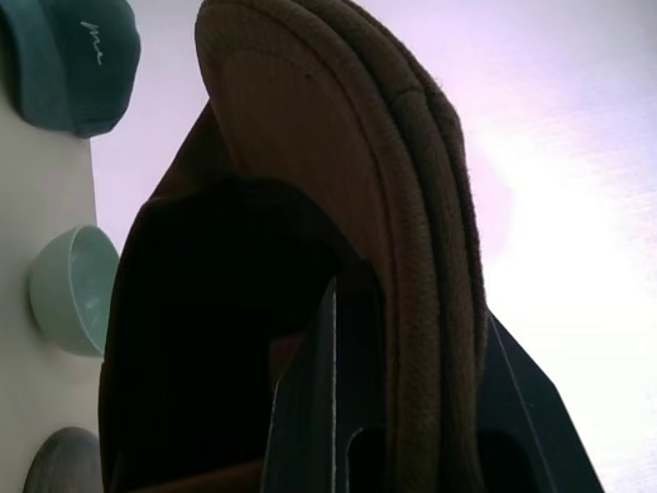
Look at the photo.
[request] Depth to the spot at (x=354, y=153), please.
[reply] 0.069 m
[request] What distance separates the spot at (x=302, y=22) from the camera?
[reply] 0.071 m
[request] From this vantage point, how far off is the spot at (x=259, y=15)?
[reply] 0.080 m
[request] Measure the straight-line distance from the spot at (x=331, y=293) to the spot at (x=259, y=15).
[reply] 0.046 m
[request] How far off is the spot at (x=393, y=103) from whoever took this picture?
[reply] 0.063 m
[request] Camera distance of the spot at (x=337, y=99)?
[reply] 0.069 m
[request] Distance of the spot at (x=337, y=99) relative to the spot at (x=393, y=103)?
[reply] 0.009 m
